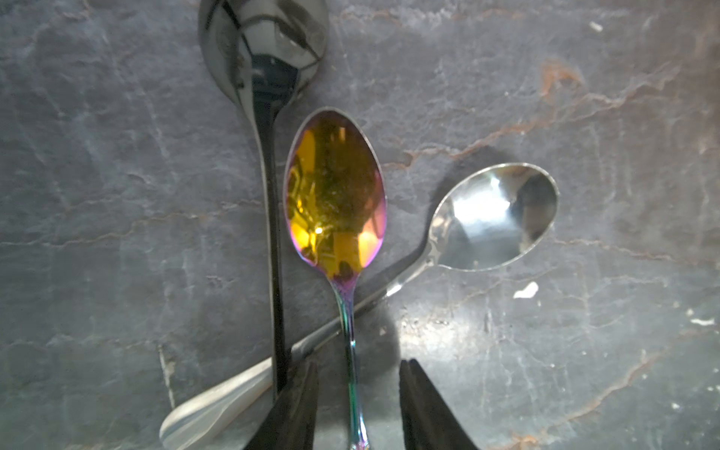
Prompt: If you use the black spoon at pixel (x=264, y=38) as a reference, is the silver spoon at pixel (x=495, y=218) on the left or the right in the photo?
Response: right

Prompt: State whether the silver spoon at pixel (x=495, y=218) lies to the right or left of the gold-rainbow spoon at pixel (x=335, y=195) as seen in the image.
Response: right

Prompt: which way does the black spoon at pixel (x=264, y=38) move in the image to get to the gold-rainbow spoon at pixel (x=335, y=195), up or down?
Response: down

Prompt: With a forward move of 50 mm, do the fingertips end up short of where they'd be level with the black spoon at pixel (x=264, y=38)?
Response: no

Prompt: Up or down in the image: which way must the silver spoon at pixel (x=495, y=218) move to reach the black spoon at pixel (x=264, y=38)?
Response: up

